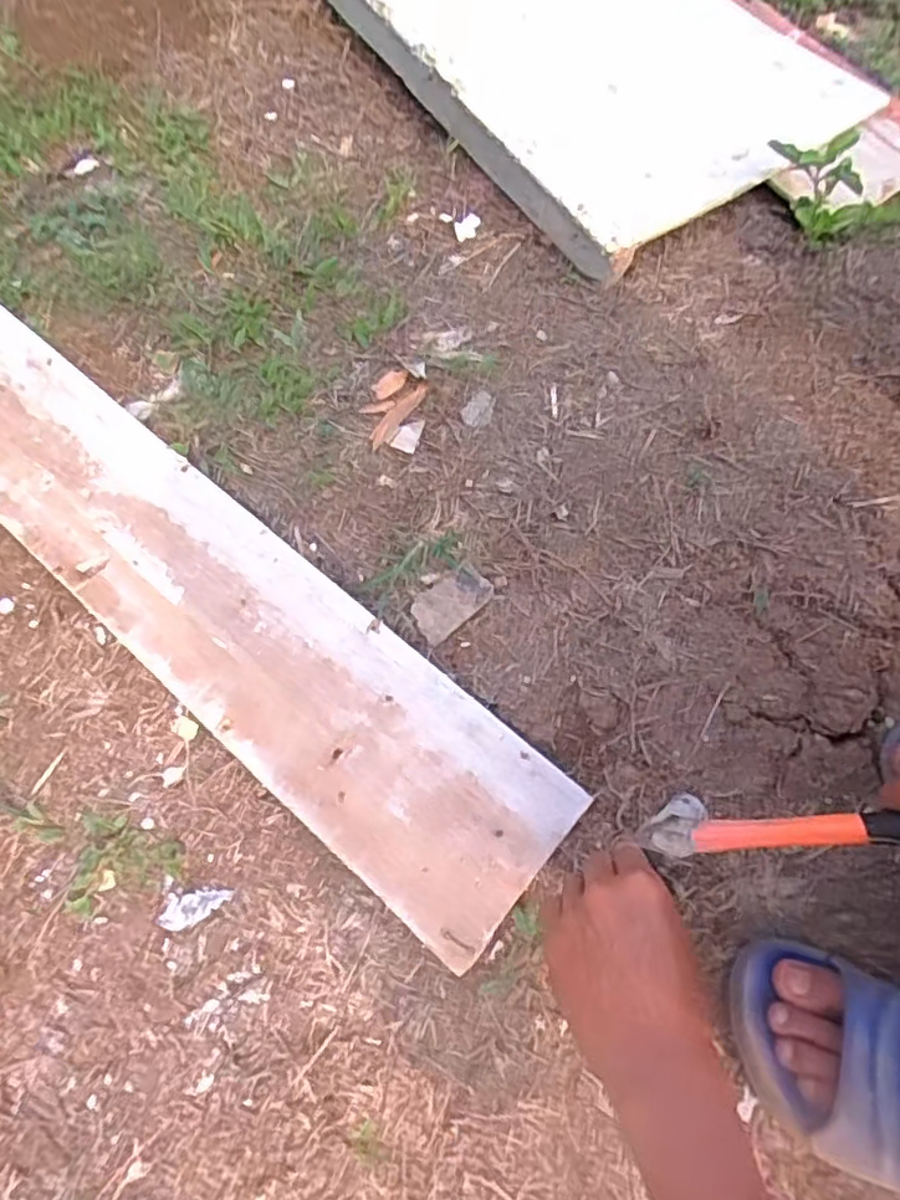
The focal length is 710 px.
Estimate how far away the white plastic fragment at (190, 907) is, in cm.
53.9
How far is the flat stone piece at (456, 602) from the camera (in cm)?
63.8
